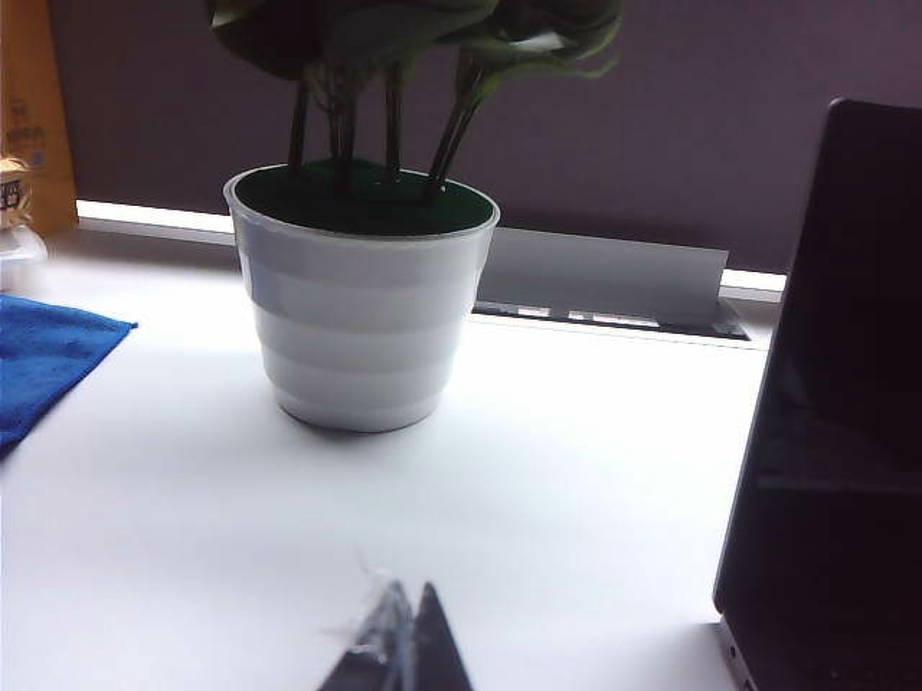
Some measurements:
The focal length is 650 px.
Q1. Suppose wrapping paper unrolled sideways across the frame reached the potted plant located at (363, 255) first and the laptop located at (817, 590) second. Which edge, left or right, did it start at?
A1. Left.

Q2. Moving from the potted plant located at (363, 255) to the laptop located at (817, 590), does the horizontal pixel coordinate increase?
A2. Yes.

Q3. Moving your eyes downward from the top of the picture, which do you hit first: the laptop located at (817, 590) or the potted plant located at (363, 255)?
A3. The potted plant.

